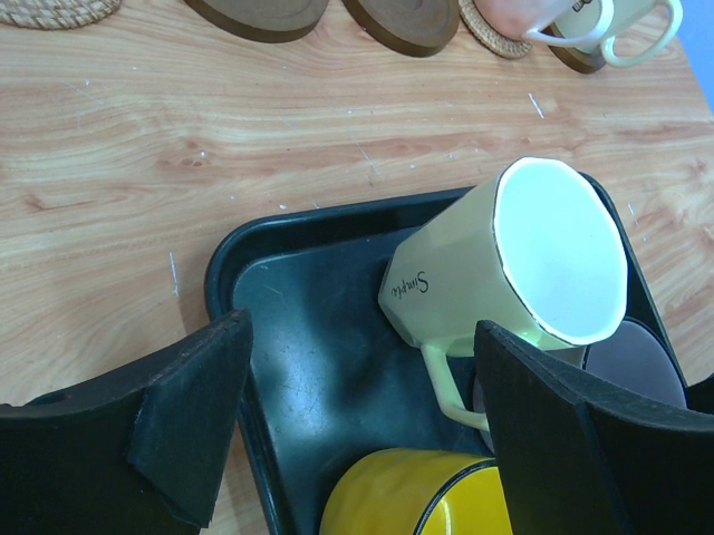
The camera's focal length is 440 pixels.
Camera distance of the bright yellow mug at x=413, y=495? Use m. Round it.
It's about 0.17 m away.
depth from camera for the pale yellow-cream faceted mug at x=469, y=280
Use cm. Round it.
The pale yellow-cream faceted mug at x=469, y=280 sits about 18 cm away.
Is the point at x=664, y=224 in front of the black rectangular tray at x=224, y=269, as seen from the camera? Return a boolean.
False
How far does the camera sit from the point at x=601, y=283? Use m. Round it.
The depth is 0.20 m.
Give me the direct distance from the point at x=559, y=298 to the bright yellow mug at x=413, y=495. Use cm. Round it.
Best guess: 11 cm.
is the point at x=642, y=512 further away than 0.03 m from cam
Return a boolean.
True
